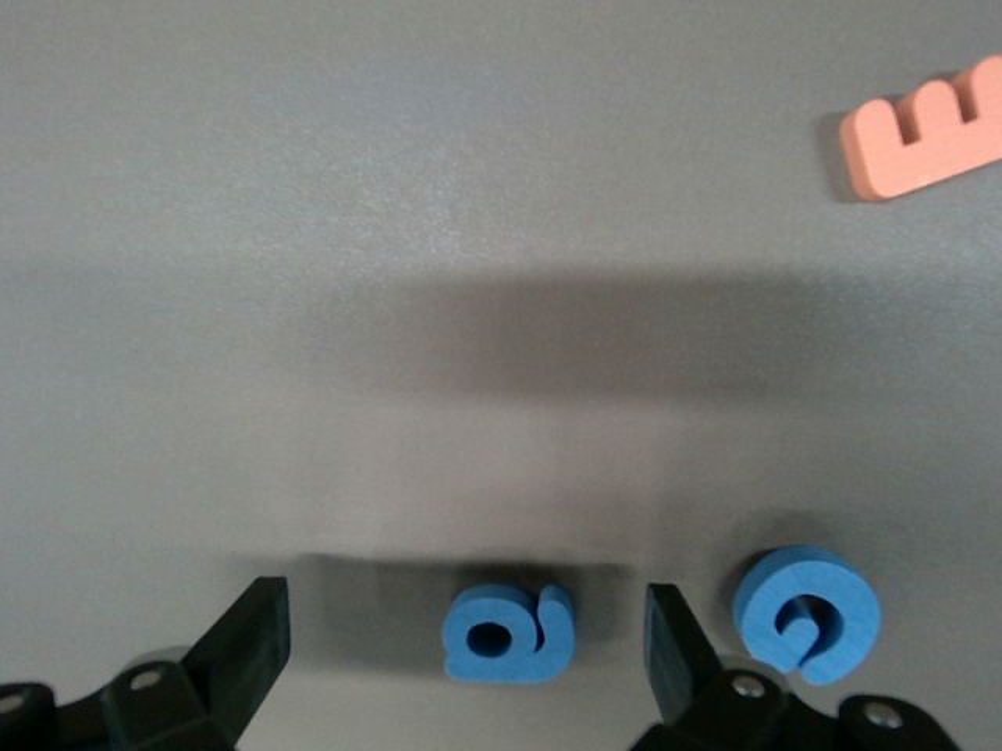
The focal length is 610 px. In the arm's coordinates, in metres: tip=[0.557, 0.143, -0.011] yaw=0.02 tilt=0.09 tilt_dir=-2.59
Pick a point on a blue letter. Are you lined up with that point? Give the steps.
Blue letter: at (508, 634)
Going straight down, the gripper lands at: (467, 611)
Error right in the picture: about 0.011 m
Error up in the picture: about -0.003 m
Picture right, in the arm's axes = (cos(yaw), sin(yaw)) = (cos(0.02), sin(0.02)) = (1.000, 0.020)
Picture up, in the arm's axes = (-sin(yaw), cos(yaw)) = (-0.020, 1.000)
Move = error right * picture right + error up * picture up = 0.011 * (1.000, 0.020) + (-0.003) * (-0.020, 1.000) = (0.011, -0.003) m
Target = tip + move = (0.557, 0.143) + (0.011, -0.003) = (0.568, 0.140) m
Length of the move = sqrt(0.011^2 + (-0.003)^2) = 0.011 m
Lined up (within 0.02 m)? 0.011 < 0.02, so yes
